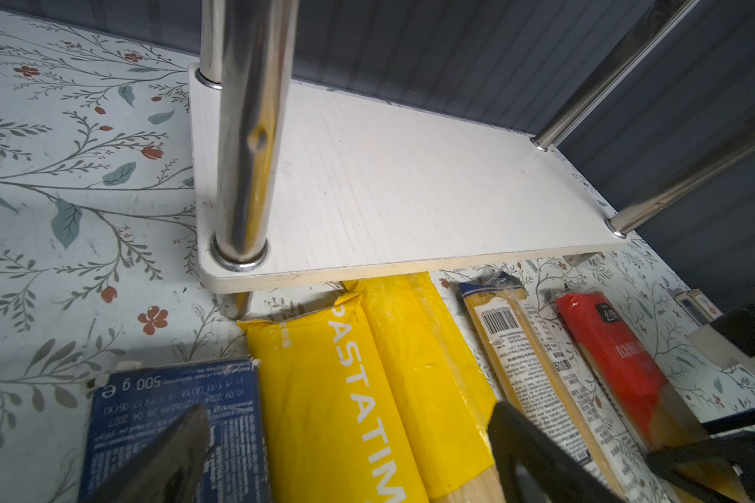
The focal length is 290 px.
[INFO] required TCP move to reach the yellow bag at pixel <341, 459> (cm; positive means right and up and forward): (-0.4, -7.1, 2.7)
[INFO] sideways move to the narrow blue box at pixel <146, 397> (cm; use signs: + is right): -9.3
[INFO] fingertip approach offset of the narrow blue box (cm): 2.7
